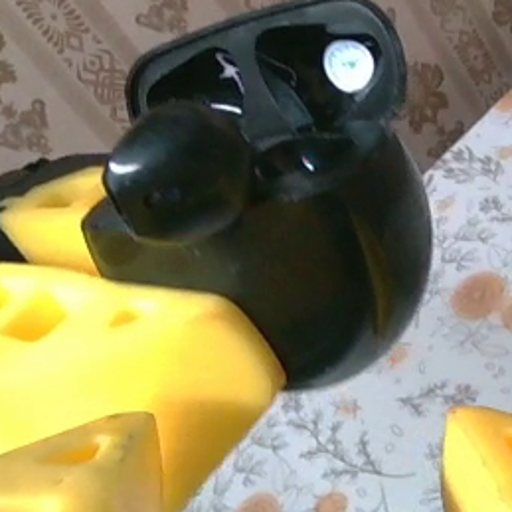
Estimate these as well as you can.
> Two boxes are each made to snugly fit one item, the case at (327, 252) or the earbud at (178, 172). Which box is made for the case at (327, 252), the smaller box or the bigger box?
the bigger box
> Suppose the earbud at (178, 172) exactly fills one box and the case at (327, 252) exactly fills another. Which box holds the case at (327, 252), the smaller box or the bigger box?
the bigger box
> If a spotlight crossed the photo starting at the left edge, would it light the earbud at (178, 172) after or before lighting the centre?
before
